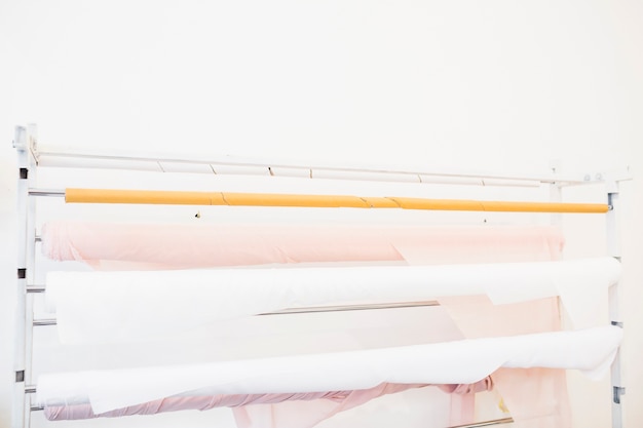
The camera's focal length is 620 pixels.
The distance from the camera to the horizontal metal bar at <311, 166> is 172 cm.
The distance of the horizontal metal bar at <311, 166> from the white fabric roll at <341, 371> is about 56 cm.
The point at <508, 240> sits 192 cm from the camera.
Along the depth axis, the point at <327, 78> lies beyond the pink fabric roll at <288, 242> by 47 cm.
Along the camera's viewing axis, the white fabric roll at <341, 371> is 156 cm out.
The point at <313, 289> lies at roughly 155 cm from the camera.
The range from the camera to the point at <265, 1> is 208 cm.
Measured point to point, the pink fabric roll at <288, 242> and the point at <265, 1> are 90 cm apart.
